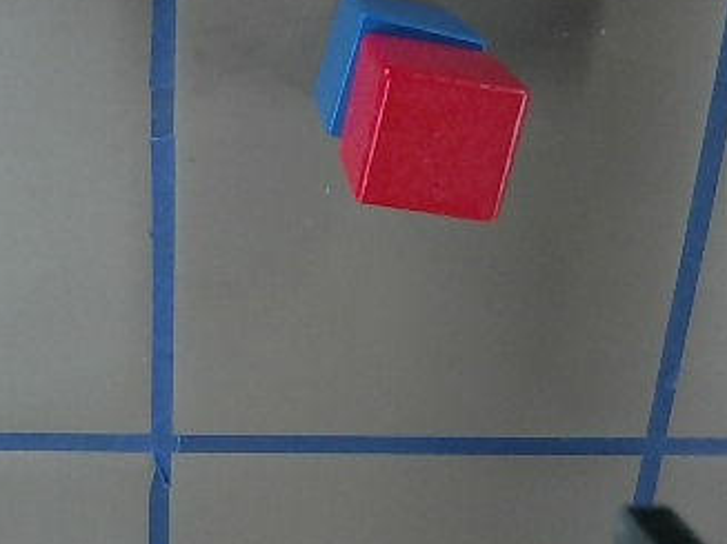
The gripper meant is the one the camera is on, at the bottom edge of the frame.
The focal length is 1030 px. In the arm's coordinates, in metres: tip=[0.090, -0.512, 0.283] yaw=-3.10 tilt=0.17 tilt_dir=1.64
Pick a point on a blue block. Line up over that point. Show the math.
Blue block: at (363, 12)
Spot straight below the gripper: (242, 108)
Offset right in the image: about 0.044 m
Offset up in the image: about 0.046 m
Image right, in the arm's axes = (cos(yaw), sin(yaw)) = (cos(-3.10), sin(-3.10)) = (-0.999, -0.042)
Image up, in the arm's axes = (-sin(yaw), cos(yaw)) = (0.042, -0.999)
Move = offset right * image right + offset up * image up = 0.044 * (-0.999, -0.042) + 0.046 * (0.042, -0.999) = (-0.042, -0.048) m
New position = tip + move = (0.090, -0.512) + (-0.042, -0.048) = (0.048, -0.560) m
Distance to move = sqrt((-0.042)^2 + (-0.048)^2) = 0.064 m
Already lined up (within 0.02 m)? 0.064 >= 0.02, so no
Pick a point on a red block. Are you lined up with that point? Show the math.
Red block: at (439, 112)
Spot straight below the gripper: (242, 108)
Offset right in the image: about 0.062 m
Offset up in the image: about 0.019 m
Image right, in the arm's axes = (cos(yaw), sin(yaw)) = (cos(-3.10), sin(-3.10)) = (-0.999, -0.042)
Image up, in the arm's axes = (-sin(yaw), cos(yaw)) = (0.042, -0.999)
Move = offset right * image right + offset up * image up = 0.062 * (-0.999, -0.042) + 0.019 * (0.042, -0.999) = (-0.061, -0.022) m
New position = tip + move = (0.090, -0.512) + (-0.061, -0.022) = (0.029, -0.534) m
Distance to move = sqrt((-0.061)^2 + (-0.022)^2) = 0.065 m
Lined up (within 0.02 m)? 0.065 >= 0.02, so no
